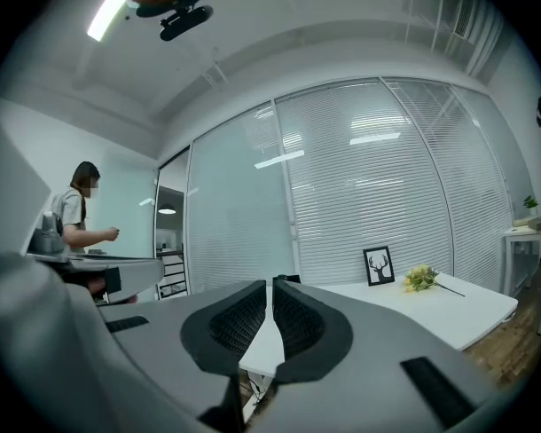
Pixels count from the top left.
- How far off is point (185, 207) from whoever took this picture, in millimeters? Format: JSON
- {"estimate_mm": 1326}
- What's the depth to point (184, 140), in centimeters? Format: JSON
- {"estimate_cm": 158.8}
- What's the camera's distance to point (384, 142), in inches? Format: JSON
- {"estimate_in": 27.6}
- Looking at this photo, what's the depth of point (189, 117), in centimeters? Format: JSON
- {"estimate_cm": 168.5}
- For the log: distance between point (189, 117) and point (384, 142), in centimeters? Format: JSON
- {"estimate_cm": 256.6}
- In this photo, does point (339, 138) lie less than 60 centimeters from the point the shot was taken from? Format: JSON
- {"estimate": false}
